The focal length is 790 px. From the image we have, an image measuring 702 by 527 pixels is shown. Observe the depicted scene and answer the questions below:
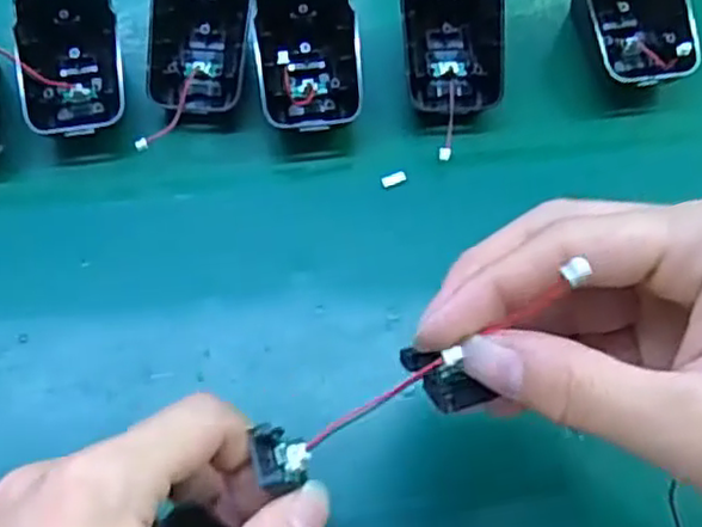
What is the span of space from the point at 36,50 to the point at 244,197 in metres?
0.12

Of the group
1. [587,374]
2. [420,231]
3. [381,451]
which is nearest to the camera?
[587,374]

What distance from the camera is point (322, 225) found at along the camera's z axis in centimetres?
33.4

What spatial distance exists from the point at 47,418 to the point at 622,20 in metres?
0.31

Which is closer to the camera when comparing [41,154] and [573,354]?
[573,354]

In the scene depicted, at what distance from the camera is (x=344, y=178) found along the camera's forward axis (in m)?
0.35

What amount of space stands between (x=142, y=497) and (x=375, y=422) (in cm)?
12.6

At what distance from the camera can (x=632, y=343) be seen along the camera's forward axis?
0.783 feet

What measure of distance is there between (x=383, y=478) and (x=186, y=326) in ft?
0.31

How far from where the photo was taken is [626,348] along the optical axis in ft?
0.79

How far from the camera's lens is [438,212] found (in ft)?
1.10

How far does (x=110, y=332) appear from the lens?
309mm

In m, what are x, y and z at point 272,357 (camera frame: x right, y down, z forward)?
(-0.030, 0.036, 0.305)

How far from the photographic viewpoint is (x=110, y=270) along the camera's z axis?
321 mm

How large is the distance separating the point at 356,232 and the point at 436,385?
0.12 meters

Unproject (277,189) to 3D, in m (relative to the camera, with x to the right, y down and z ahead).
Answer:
(-0.032, -0.032, 0.344)

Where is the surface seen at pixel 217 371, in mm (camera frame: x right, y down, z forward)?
(-51, 41, 301)

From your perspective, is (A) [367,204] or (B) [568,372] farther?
(A) [367,204]

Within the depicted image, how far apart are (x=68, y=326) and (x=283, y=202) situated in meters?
0.10

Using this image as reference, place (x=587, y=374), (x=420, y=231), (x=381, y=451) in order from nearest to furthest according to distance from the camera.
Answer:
(x=587, y=374) < (x=381, y=451) < (x=420, y=231)

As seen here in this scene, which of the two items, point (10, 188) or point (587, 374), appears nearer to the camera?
point (587, 374)

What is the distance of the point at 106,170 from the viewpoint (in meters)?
0.35

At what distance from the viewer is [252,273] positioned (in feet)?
1.06
